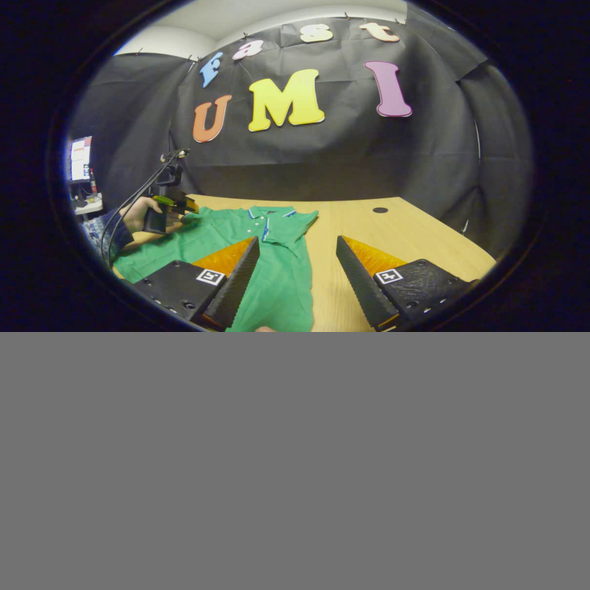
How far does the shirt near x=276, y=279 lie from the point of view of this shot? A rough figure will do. The camera is 0.19m from the shirt near x=276, y=279.
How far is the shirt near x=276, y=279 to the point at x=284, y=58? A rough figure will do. 1.00m or so.
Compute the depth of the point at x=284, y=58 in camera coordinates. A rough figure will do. It's roughly 0.67m from the lens.
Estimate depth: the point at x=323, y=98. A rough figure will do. Looks like 0.59m.
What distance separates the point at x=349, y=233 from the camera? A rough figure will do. Somewhere near 0.34m.
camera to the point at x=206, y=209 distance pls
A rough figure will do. Roughly 0.53m.
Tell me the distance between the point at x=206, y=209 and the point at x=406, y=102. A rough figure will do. About 0.94m apart.
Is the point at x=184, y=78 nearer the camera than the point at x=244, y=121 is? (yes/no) no
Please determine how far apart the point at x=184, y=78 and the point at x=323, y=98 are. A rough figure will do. Just about 1.24m.
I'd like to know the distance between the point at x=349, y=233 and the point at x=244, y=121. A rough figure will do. I get 0.69m.
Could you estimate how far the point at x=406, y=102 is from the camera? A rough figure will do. The depth is 0.46m.
